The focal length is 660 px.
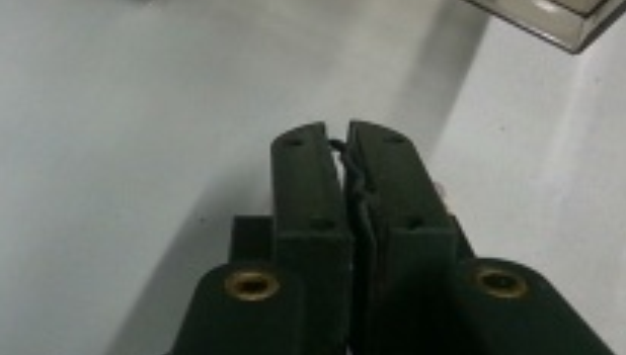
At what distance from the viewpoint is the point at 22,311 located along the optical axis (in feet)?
0.34

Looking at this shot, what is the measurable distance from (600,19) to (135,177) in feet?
0.26

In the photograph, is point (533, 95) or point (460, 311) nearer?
point (460, 311)

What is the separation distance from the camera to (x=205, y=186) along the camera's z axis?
0.387ft

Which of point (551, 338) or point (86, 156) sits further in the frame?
point (86, 156)

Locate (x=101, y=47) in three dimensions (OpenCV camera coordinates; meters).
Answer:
(-0.041, -0.026, 0.126)

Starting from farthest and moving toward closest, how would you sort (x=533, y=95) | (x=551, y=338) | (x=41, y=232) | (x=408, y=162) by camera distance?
(x=533, y=95) → (x=41, y=232) → (x=408, y=162) → (x=551, y=338)

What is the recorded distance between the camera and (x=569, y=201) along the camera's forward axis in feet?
0.42

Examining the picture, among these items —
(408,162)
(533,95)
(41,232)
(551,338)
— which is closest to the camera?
(551,338)

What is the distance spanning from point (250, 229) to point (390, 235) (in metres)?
0.02

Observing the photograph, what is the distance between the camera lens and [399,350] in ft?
0.26

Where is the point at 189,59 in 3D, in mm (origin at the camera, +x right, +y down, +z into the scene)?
(-24, -23, 128)

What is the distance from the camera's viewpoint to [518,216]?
4.89 inches

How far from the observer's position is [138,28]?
0.13 metres

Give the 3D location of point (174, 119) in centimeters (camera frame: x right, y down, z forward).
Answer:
(-2.6, -1.1, 12.2)

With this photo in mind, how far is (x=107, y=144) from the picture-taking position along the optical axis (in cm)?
11.9

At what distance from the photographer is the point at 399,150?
0.09 meters

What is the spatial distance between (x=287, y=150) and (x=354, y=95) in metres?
0.04

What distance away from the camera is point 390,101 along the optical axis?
130 millimetres

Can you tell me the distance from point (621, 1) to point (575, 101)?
4.5 centimetres

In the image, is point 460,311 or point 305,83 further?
point 305,83

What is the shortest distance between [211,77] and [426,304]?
2.71 inches

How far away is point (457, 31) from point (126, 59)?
0.07 metres
